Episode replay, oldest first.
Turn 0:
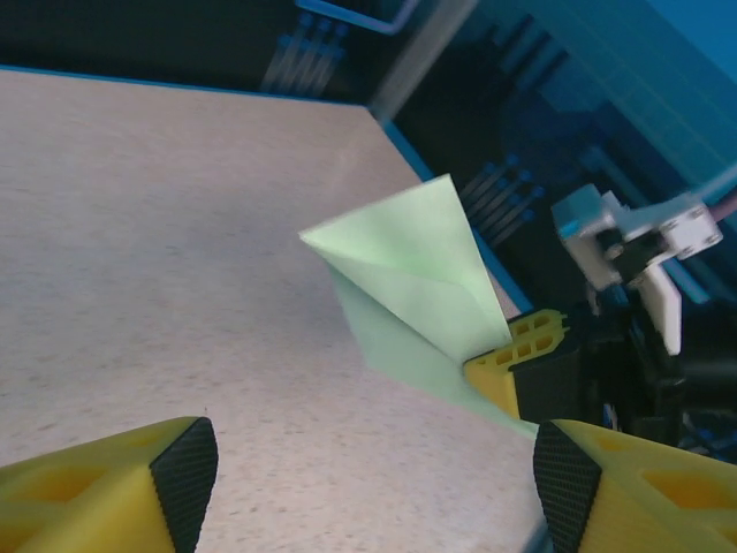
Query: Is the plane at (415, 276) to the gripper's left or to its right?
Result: right
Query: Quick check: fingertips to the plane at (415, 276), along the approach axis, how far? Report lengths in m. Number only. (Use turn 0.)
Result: 0.156
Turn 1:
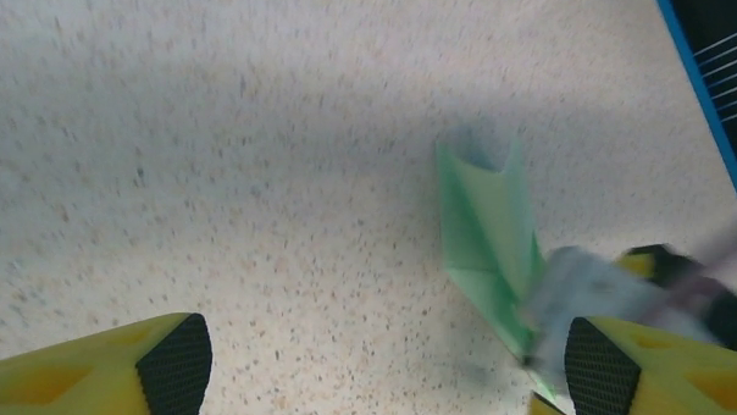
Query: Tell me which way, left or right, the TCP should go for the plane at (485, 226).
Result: right
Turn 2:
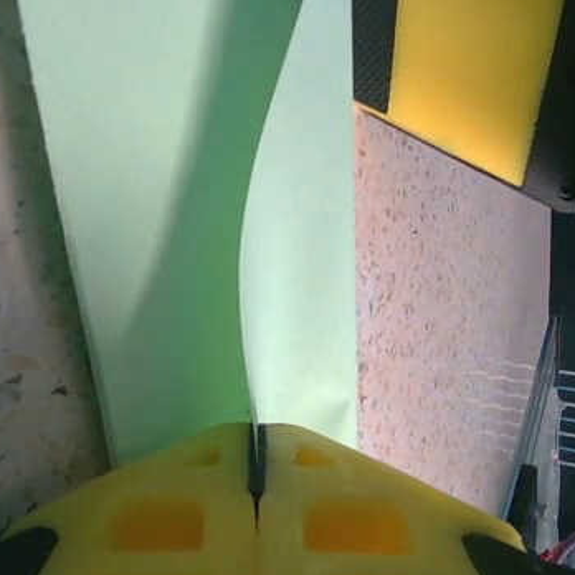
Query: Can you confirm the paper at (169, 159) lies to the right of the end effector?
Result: No
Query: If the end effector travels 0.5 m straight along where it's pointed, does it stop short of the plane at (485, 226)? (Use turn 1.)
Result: No
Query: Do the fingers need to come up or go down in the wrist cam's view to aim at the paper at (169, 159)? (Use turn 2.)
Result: up
